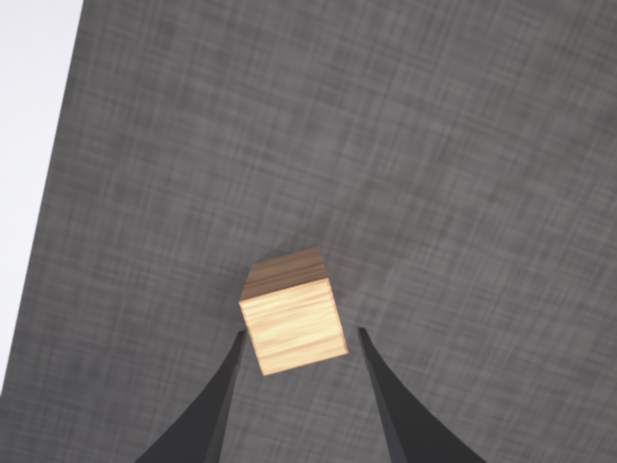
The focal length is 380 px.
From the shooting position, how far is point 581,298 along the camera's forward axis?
237mm

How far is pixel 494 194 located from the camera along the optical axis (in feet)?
0.726

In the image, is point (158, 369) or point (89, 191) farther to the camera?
point (158, 369)

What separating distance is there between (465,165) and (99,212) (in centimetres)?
20.9

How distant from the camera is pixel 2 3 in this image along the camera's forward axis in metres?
0.816

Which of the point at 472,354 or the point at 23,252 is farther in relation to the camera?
the point at 23,252

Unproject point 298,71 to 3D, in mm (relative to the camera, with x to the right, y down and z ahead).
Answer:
(-5, -86, 203)

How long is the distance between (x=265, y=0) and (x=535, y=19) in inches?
5.66

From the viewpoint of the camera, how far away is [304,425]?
24.7cm

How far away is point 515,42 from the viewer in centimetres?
20.5

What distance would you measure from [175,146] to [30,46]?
2.958 ft

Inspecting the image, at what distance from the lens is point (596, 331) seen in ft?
0.795

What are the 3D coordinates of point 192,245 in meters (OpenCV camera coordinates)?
(-0.067, 0.008, 0.220)

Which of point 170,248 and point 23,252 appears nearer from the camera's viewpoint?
point 170,248

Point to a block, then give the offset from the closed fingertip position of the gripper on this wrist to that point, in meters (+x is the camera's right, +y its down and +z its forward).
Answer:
(291, 312), offset (-0.004, -0.011, -0.007)

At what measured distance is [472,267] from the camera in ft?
0.754

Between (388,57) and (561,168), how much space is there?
0.392 feet

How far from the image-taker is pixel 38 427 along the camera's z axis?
239mm
